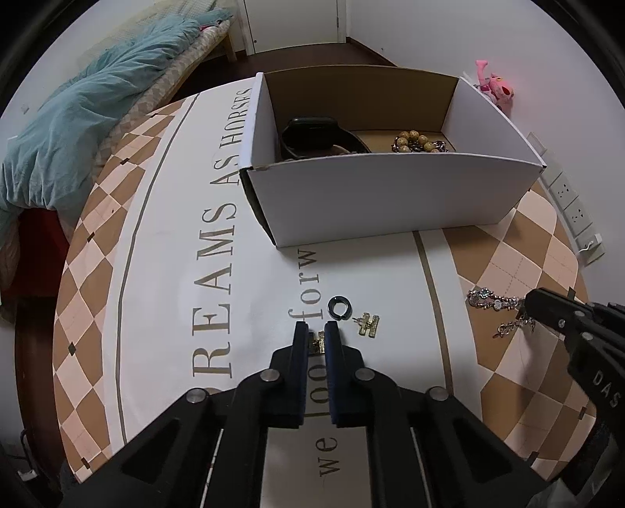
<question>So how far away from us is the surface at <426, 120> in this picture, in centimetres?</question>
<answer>I'd say 18.3 cm.</answer>
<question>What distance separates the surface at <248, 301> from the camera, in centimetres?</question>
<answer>It's about 14.0 cm away.</answer>
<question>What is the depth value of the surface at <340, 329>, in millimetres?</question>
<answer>The surface at <340, 329> sits about 130 mm away.</answer>
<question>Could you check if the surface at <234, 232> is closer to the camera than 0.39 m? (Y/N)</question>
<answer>Y</answer>
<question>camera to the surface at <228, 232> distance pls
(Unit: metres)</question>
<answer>I'd say 0.161 m.</answer>
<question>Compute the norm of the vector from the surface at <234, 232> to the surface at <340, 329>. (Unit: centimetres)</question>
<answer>Approximately 9.7 cm.</answer>
